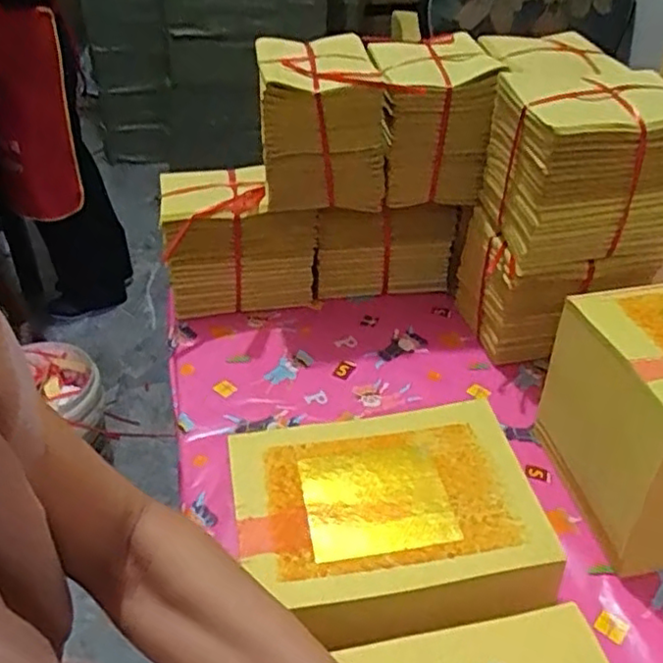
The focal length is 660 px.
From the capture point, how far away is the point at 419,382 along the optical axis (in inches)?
27.04

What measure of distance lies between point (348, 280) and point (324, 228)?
0.256 feet

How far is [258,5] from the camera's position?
200.8cm

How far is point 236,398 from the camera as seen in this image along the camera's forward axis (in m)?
0.659

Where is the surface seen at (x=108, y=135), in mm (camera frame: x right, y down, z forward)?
(-906, -794, 2671)

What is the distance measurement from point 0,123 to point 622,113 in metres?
1.502

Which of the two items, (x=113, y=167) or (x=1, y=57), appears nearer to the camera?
(x=1, y=57)

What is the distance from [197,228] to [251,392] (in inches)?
7.38

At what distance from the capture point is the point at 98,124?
2.654 m

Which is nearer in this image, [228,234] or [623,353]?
[623,353]

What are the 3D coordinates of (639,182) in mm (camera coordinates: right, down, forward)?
(273, -131, 581)

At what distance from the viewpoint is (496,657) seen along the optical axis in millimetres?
402

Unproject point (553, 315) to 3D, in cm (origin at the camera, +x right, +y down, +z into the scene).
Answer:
(22.2, -1.6, 65.8)

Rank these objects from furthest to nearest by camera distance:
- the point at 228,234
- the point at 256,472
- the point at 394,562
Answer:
1. the point at 228,234
2. the point at 256,472
3. the point at 394,562

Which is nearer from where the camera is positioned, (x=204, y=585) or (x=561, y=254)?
(x=204, y=585)

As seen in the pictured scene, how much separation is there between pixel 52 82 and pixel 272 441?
1386 mm

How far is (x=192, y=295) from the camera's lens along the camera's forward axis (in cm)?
72.8

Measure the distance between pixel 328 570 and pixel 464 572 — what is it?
94 millimetres

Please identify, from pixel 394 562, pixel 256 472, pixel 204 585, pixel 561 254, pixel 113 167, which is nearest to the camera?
pixel 204 585

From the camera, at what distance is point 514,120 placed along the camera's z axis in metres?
0.609

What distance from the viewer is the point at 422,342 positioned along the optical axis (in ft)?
2.413

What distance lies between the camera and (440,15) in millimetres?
1415

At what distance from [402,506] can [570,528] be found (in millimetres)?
160
